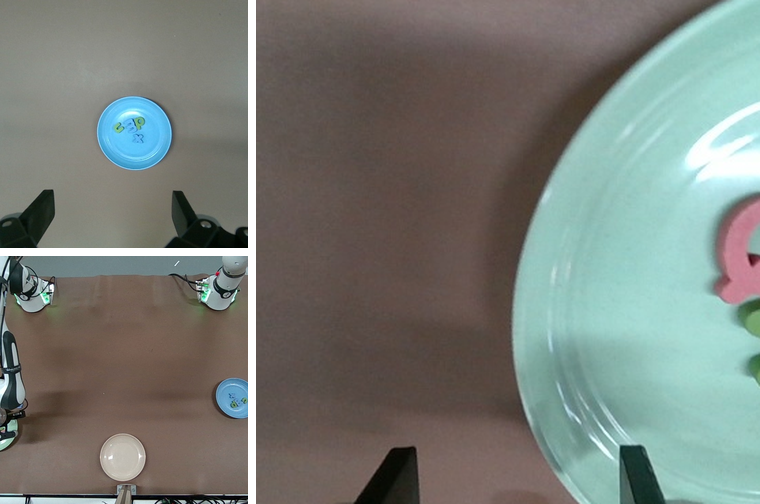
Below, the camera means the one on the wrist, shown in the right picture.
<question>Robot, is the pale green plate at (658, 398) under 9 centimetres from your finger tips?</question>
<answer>Yes.</answer>
